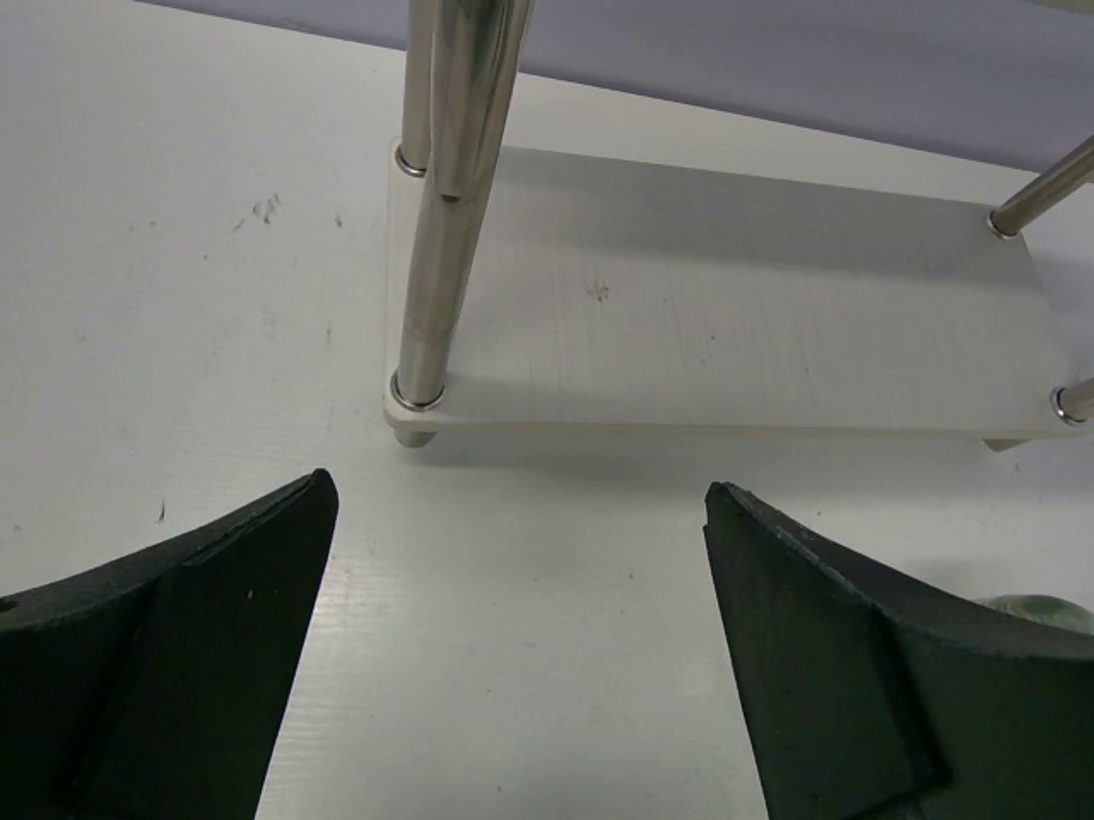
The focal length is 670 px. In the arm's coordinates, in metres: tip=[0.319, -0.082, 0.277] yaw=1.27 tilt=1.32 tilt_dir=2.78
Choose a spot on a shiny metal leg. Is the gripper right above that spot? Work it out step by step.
Shiny metal leg: at (481, 33)
Going straight down, the gripper lands at: (421, 629)
Error right in the picture ≈ -0.020 m (measured parallel to the ground, though from here the point appears right of the landing spot)
Error up in the picture ≈ 0.104 m
Picture right, in the arm's axes = (cos(yaw), sin(yaw)) = (cos(1.27), sin(1.27)) = (0.296, 0.955)
Picture up, in the arm's axes = (-sin(yaw), cos(yaw)) = (-0.955, 0.296)
Move = error right * picture right + error up * picture up = -0.020 * (0.296, 0.955) + 0.104 * (-0.955, 0.296) = (-0.105, 0.012) m
New position = tip + move = (0.319, -0.082) + (-0.105, 0.012) = (0.214, -0.070) m
Distance to move = sqrt((-0.105)^2 + 0.012^2) = 0.106 m
Lined up (within 0.02 m)? 0.106 >= 0.02, so no
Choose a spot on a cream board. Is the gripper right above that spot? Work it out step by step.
Cream board: at (646, 298)
Going straight down, the gripper lands at: (421, 629)
Error right in the picture ≈ 0.116 m
Error up in the picture ≈ 0.198 m
Picture right, in the arm's axes = (cos(yaw), sin(yaw)) = (cos(1.27), sin(1.27)) = (0.296, 0.955)
Picture up, in the arm's axes = (-sin(yaw), cos(yaw)) = (-0.955, 0.296)
Move = error right * picture right + error up * picture up = 0.116 * (0.296, 0.955) + 0.198 * (-0.955, 0.296) = (-0.155, 0.169) m
New position = tip + move = (0.319, -0.082) + (-0.155, 0.169) = (0.164, 0.087) m
Distance to move = sqrt((-0.155)^2 + 0.169^2) = 0.229 m
Lined up (within 0.02 m)? 0.229 >= 0.02, so no
